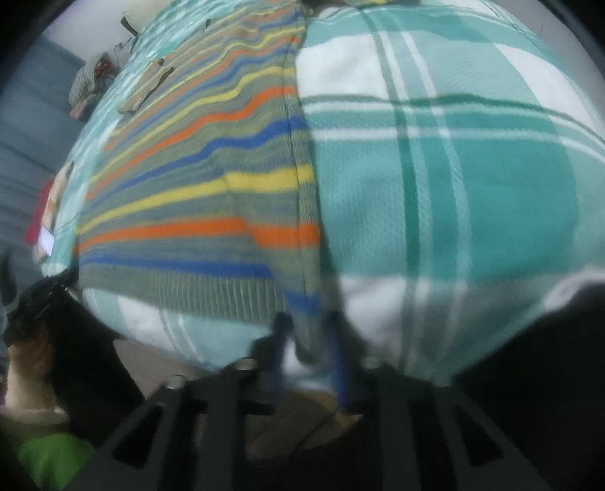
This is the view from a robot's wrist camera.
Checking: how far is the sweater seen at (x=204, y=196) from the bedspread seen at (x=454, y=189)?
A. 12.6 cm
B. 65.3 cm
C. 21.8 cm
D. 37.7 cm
A
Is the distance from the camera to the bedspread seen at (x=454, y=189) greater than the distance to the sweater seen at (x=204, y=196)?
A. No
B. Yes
A
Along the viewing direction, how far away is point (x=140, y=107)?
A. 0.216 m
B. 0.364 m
A
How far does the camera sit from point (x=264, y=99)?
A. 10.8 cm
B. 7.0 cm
A
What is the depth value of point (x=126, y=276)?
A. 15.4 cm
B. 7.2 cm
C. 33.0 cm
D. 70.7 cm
A
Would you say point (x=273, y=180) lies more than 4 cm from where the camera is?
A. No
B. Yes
B
